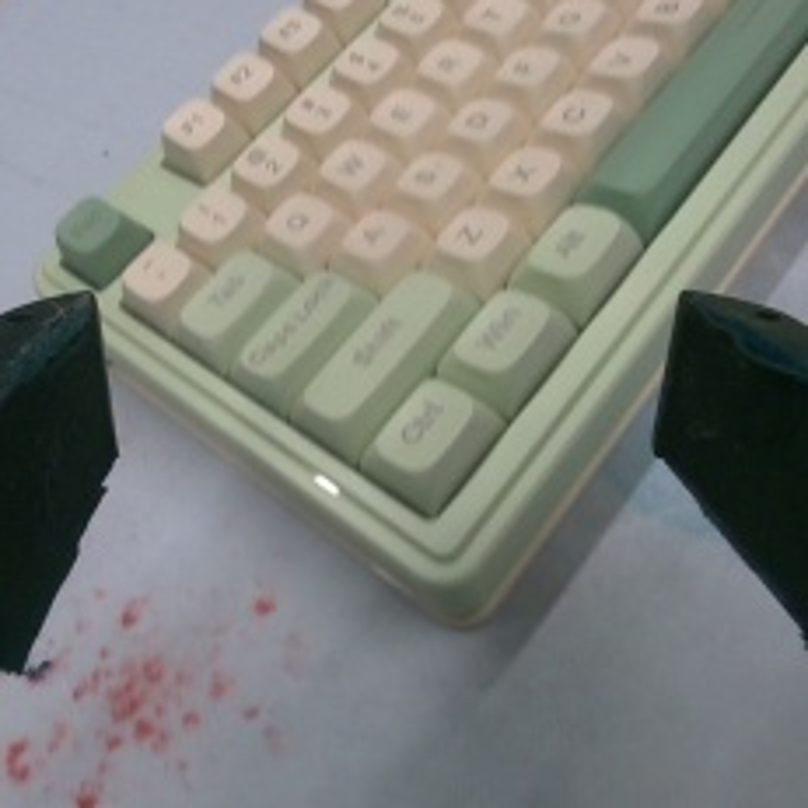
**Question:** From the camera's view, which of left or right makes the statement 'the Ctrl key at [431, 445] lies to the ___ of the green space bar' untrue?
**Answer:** right

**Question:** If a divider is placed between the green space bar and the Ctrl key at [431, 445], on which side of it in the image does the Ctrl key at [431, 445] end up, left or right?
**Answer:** left

